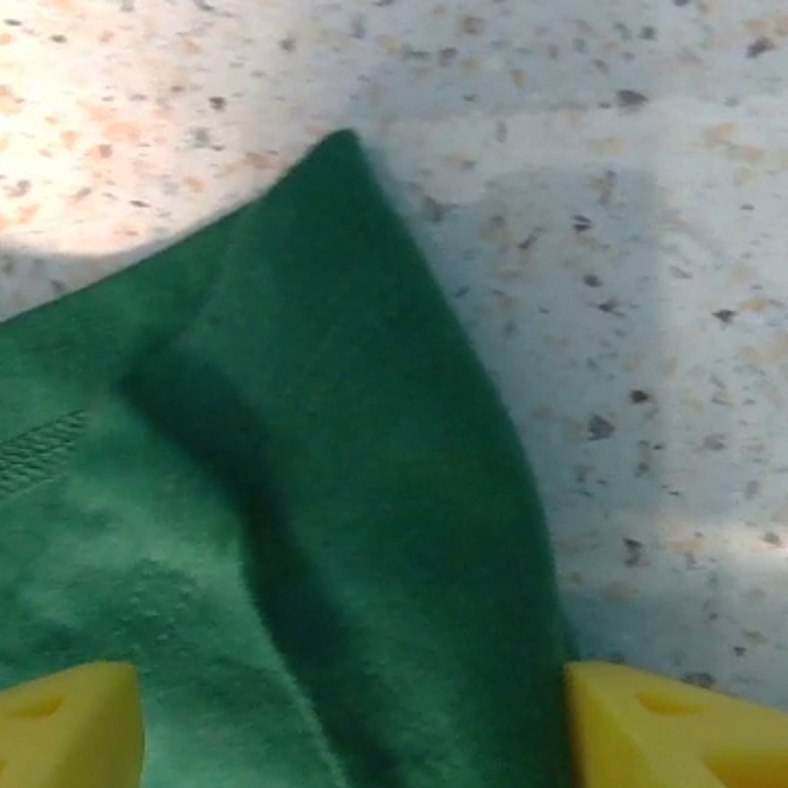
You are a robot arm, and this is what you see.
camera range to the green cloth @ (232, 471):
109mm
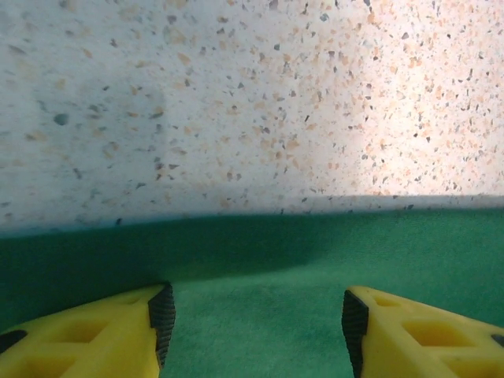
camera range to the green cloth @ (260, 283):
111mm
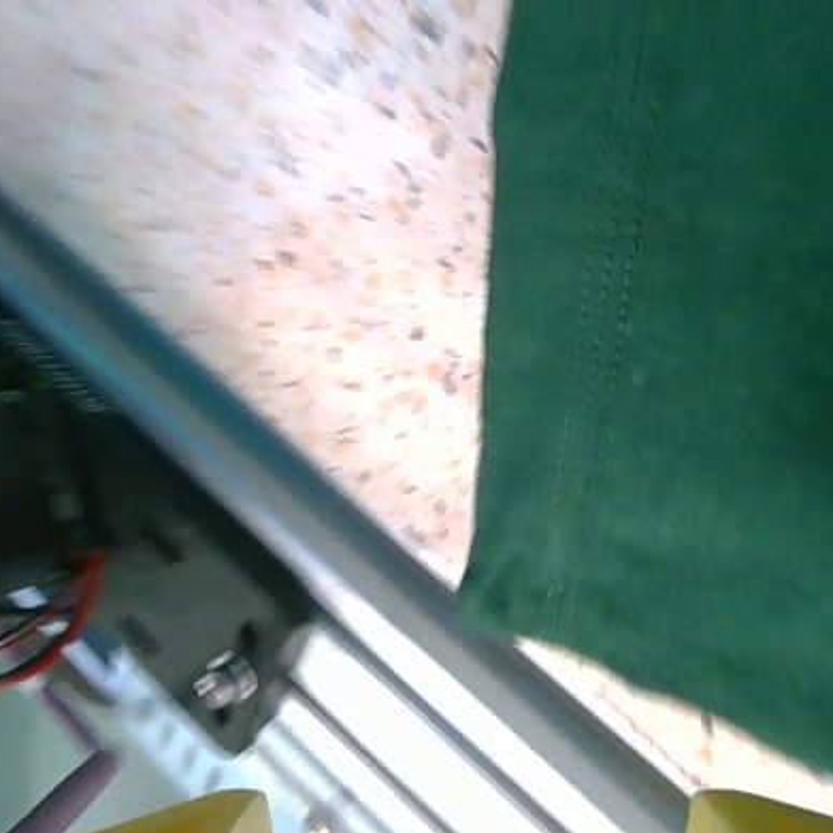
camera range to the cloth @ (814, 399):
121mm
